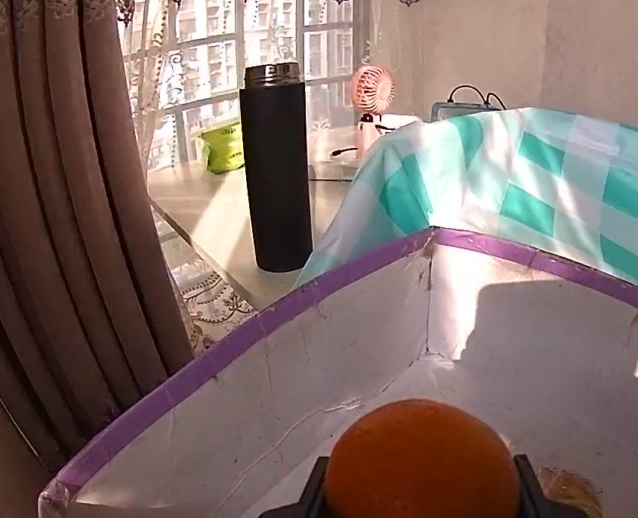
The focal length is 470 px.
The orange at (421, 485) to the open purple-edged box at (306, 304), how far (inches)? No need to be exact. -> About 8 in
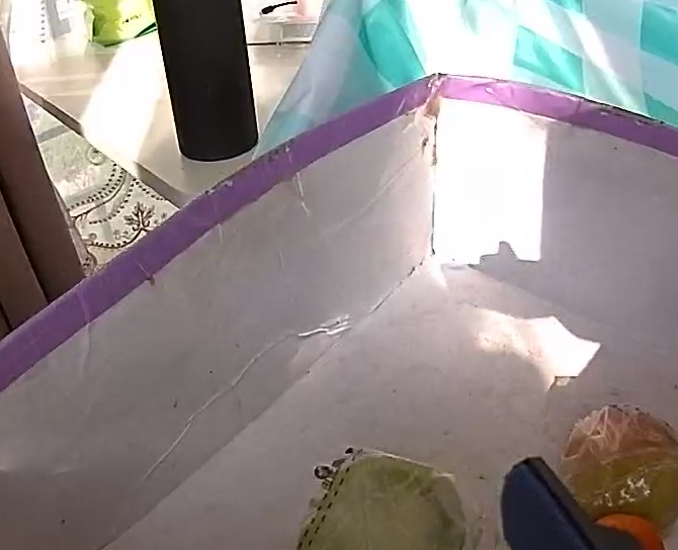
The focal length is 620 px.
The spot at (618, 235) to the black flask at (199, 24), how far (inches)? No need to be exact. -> About 12 in
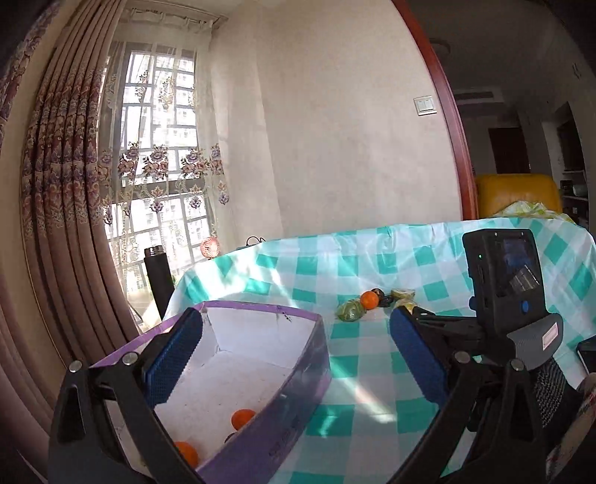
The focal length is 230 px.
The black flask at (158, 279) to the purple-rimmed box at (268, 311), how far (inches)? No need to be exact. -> About 13 in
